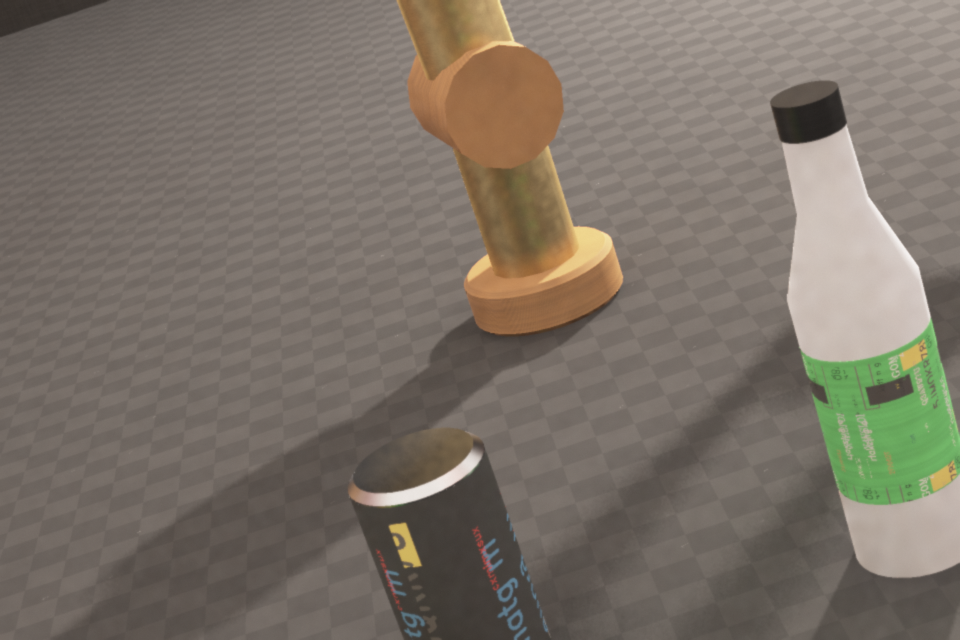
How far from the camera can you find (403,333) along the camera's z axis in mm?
1359

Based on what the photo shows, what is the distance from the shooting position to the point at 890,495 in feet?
2.835

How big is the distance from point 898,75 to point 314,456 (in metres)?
0.624

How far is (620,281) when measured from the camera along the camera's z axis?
1.305 m

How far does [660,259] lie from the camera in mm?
1336

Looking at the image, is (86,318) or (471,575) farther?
(86,318)

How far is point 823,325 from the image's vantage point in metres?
0.838

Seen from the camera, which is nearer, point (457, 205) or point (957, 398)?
point (957, 398)

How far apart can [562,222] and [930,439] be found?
0.469 meters

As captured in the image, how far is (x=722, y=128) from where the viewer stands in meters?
1.557

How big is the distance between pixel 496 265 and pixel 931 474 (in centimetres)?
49.0

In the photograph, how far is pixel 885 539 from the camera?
87.7 centimetres

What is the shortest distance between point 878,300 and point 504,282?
0.487 meters

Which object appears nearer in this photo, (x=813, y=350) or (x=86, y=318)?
(x=813, y=350)

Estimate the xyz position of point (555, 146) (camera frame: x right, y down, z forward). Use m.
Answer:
(0.066, -0.151, 1.652)

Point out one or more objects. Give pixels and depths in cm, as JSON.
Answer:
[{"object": "bottle", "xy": [868, 350], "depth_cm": 83.5}]

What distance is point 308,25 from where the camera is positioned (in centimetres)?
244.7

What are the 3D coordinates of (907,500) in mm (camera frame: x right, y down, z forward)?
(195, 82, 863)
